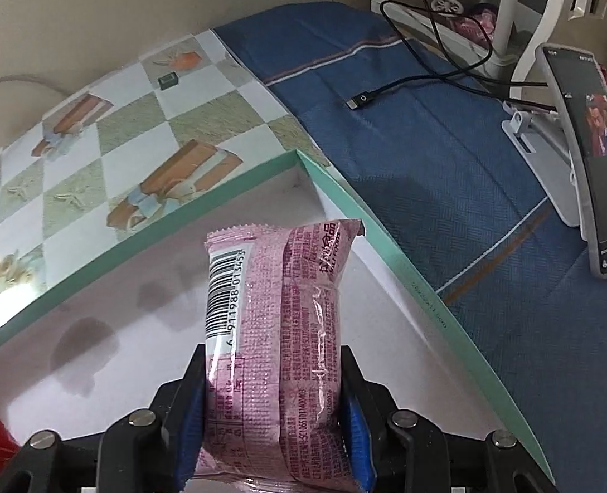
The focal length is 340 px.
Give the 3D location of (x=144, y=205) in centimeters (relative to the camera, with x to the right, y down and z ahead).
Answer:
(-11.0, -2.9, 21.9)

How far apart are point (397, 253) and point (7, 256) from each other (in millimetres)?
296

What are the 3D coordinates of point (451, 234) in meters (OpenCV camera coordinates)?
(0.091, -0.008, 0.198)

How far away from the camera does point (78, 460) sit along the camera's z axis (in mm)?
56

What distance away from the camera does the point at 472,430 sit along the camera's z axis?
13.9 cm

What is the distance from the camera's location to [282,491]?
0.08m

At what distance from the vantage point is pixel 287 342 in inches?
3.67

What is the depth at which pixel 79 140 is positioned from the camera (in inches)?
10.56

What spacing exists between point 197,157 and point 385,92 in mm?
166

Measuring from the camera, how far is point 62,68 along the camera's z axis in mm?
286

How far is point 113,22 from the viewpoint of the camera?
0.936 feet

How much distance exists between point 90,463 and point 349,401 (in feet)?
0.23

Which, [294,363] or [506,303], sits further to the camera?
[506,303]

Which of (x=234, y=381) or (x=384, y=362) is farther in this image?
(x=384, y=362)

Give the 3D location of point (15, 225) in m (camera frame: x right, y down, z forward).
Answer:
(-0.254, -0.022, 0.224)

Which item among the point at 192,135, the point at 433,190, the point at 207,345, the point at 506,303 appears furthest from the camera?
the point at 192,135

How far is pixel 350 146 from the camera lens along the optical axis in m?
0.23

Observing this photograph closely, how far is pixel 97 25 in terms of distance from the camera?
0.904ft

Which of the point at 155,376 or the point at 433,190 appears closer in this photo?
the point at 155,376

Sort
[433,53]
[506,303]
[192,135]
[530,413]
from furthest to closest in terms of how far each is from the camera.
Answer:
1. [433,53]
2. [192,135]
3. [506,303]
4. [530,413]

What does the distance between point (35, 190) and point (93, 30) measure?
0.20 meters

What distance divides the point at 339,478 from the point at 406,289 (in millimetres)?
105

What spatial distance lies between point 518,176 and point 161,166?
10.58 inches
